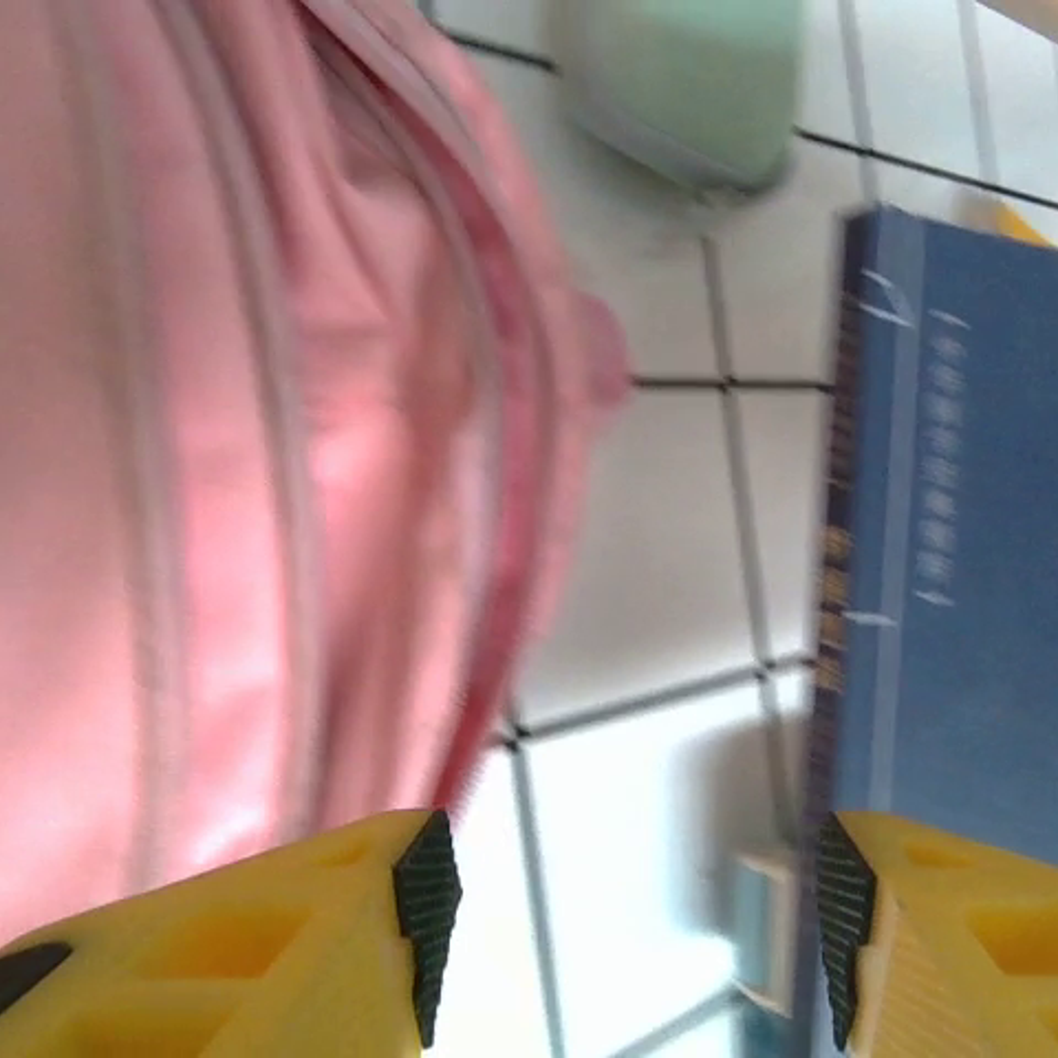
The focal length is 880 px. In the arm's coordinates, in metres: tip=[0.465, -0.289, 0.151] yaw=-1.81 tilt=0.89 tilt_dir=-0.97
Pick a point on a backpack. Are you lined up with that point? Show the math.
Backpack: at (270, 373)
Going straight down, the gripper lands at: (322, 772)
Error right in the picture: about -0.017 m
Error up in the picture: about 0.071 m
Picture right, in the arm's axes = (cos(yaw), sin(yaw)) = (cos(-1.81), sin(-1.81)) = (-0.237, -0.972)
Picture up, in the arm's axes = (-sin(yaw), cos(yaw)) = (0.972, -0.237)
Move = error right * picture right + error up * picture up = -0.017 * (-0.237, -0.972) + 0.071 * (0.972, -0.237) = (0.073, 0.000) m
Goal = tip + move = (0.465, -0.289) + (0.073, 0.000) = (0.538, -0.289) m
Length of the move = sqrt(0.073^2 + 0.000^2) = 0.073 m
Lined up (within 0.02 m)? 0.073 >= 0.02, so no
